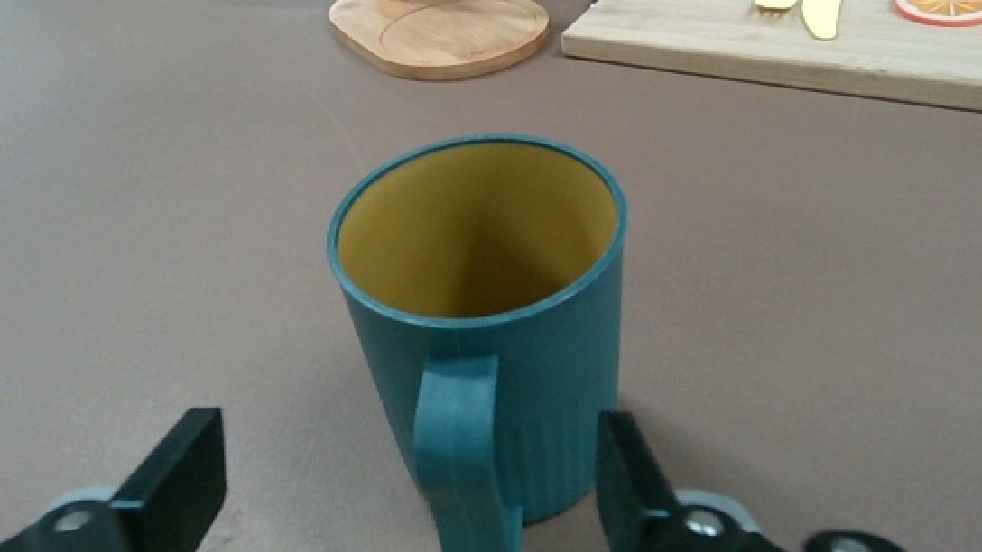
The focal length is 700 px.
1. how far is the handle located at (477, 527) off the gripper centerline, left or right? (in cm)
1.6 cm to the right.
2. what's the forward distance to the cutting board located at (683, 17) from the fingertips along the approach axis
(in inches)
12.9 in.
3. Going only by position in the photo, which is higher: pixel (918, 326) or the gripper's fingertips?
Pixel (918, 326).
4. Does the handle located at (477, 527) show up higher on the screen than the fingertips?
Nope.
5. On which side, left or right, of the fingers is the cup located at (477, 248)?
Right.
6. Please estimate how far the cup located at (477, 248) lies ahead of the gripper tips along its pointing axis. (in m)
0.091 m.
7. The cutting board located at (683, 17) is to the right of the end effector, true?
Yep.
